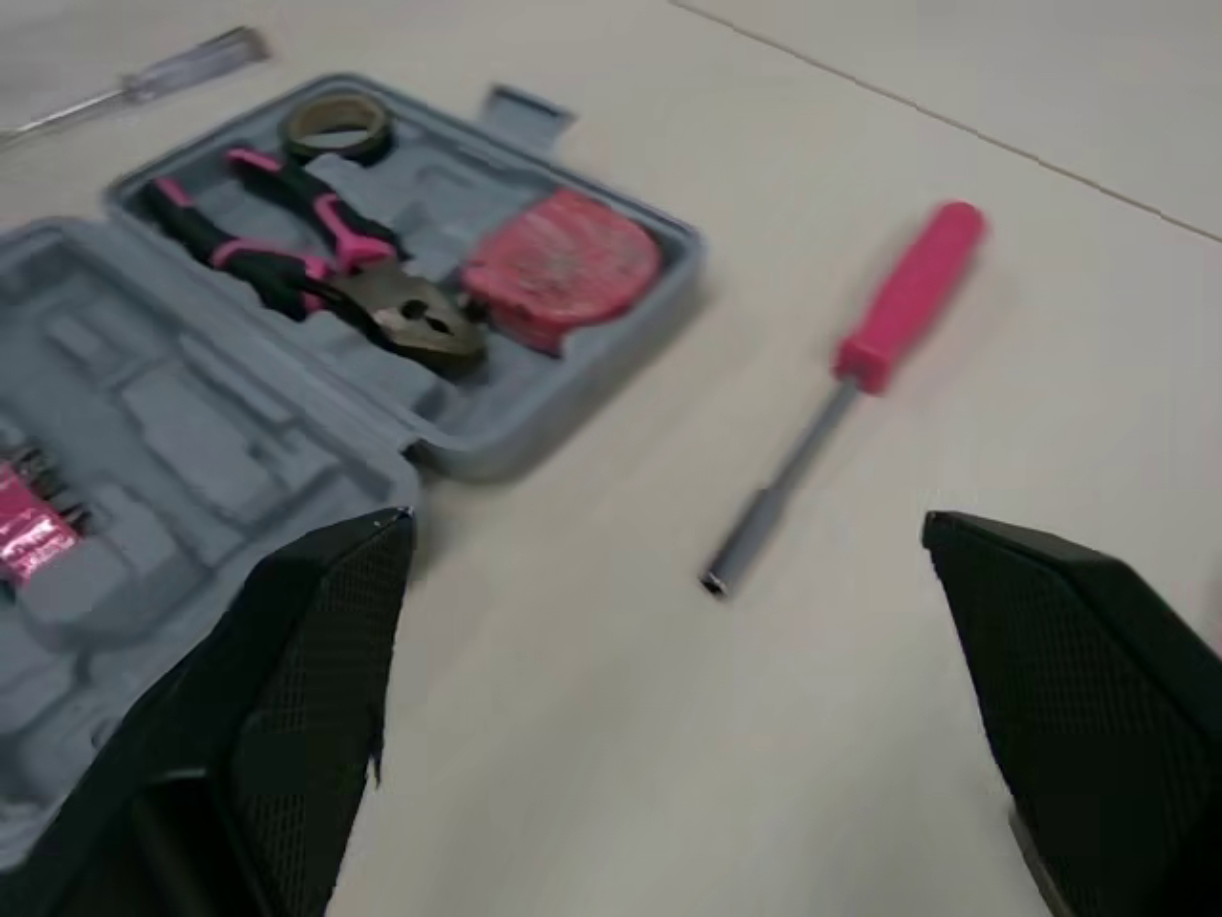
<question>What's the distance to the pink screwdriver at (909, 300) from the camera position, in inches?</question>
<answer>9.2</answer>
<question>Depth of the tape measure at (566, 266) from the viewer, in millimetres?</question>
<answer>246</answer>
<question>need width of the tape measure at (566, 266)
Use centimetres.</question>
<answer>5.9</answer>
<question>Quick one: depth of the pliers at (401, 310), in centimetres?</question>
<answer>23.7</answer>
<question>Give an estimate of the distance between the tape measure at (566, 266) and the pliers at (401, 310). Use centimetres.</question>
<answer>5.5</answer>
